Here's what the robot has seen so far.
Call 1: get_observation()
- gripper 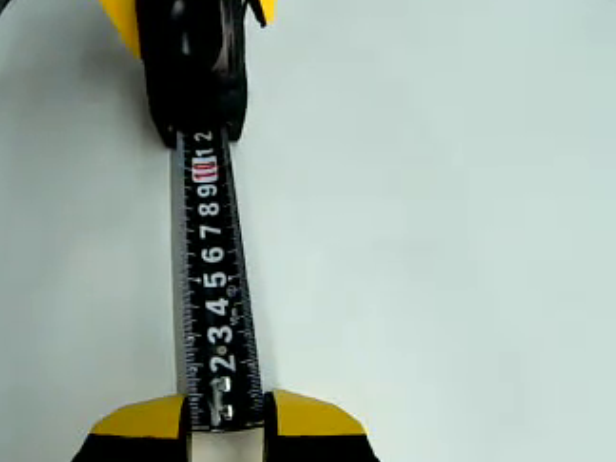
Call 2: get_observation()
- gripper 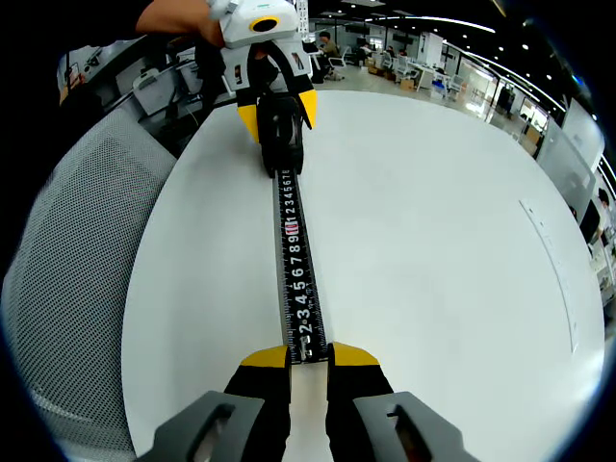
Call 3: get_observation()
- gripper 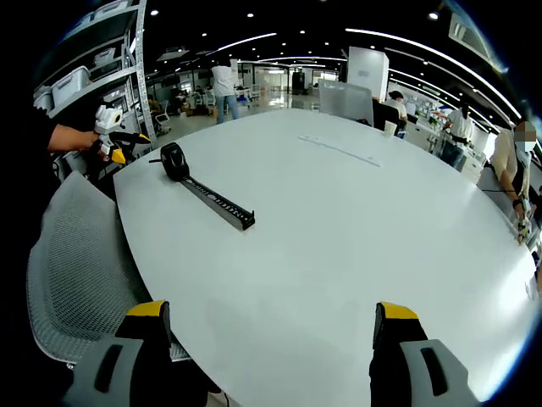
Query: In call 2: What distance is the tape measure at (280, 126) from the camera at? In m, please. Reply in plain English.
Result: The range from the camera to the tape measure at (280, 126) is 0.183 metres.
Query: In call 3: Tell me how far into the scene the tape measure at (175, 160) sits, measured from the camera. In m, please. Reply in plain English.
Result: From where the picture was taken, the tape measure at (175, 160) is about 0.362 metres away.
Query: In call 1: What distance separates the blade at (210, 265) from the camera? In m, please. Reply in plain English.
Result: The blade at (210, 265) is at a depth of 0.138 metres.
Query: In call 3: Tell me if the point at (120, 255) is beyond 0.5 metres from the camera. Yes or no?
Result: no
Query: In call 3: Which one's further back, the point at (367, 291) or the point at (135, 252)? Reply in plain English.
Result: As for the point at (367, 291) and the point at (135, 252), the farther away is the point at (135, 252).
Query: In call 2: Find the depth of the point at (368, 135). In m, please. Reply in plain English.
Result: The camera sees the point at (368, 135) at a depth of 0.256 metres.
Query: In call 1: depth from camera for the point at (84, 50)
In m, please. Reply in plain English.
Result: From where the picture was taken, the point at (84, 50) is about 0.211 metres away.
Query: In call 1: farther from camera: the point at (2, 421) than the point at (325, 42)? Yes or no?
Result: no
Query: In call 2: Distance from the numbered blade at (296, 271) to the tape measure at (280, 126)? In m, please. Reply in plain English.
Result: The vector from the tape measure at (280, 126) to the numbered blade at (296, 271) has a length of 0.147 metres.
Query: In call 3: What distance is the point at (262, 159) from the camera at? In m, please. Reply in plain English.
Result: The range from the camera to the point at (262, 159) is 0.415 metres.
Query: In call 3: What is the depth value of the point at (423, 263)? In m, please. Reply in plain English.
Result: From where the picture was taken, the point at (423, 263) is about 0.198 metres away.
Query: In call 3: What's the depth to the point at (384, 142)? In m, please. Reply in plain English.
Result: The range from the camera to the point at (384, 142) is 0.536 metres.
